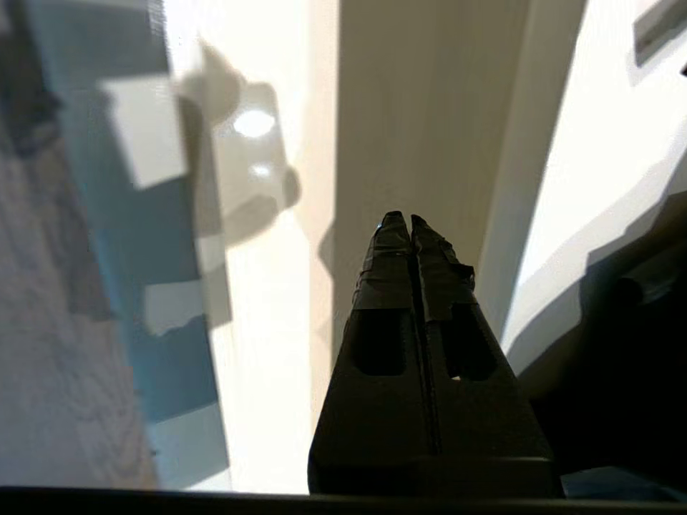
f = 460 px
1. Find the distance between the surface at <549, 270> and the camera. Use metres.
Maybe 0.133 m.
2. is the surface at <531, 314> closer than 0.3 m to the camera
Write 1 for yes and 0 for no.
1
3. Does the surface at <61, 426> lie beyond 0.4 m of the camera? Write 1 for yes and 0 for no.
1
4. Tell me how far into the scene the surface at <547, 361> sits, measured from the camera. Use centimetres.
15.9 cm from the camera.
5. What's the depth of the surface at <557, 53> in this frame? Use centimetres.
Roughly 10.1 cm from the viewpoint.
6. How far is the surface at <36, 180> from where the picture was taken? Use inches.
Close to 17.9 in.
